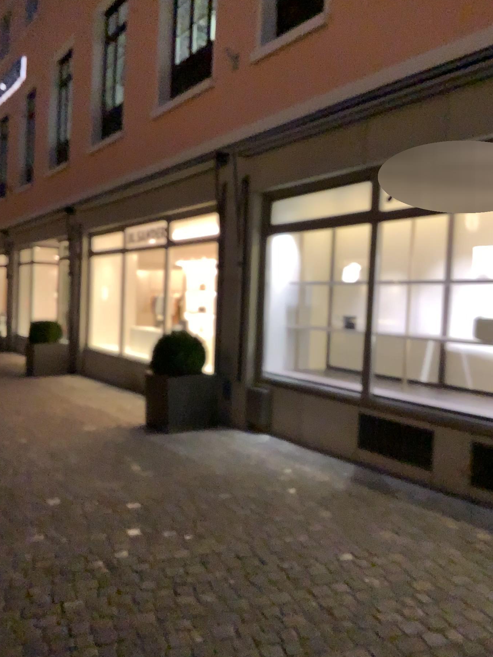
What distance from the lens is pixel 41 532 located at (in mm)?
3418

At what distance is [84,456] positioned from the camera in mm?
4950

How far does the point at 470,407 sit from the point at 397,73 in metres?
2.54

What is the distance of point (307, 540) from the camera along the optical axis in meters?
3.32

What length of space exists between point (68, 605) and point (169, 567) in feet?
1.79

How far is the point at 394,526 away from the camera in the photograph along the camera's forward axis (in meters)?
3.52

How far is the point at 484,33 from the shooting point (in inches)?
150

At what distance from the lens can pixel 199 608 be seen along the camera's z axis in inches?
102

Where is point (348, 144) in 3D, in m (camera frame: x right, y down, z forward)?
(0.86, -1.56, 4.93)

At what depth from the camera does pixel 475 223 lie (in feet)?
14.7

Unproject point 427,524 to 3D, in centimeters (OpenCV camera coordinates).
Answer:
(110, 119, 357)

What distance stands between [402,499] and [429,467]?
0.50 meters

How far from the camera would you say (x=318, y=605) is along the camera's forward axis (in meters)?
2.62

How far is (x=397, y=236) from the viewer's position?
195 inches

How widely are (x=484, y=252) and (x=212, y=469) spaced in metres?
2.71

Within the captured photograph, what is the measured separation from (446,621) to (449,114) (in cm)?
326

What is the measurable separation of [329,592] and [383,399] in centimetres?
225

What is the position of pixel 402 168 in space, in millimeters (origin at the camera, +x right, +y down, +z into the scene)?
(1230, -1258, 4593)
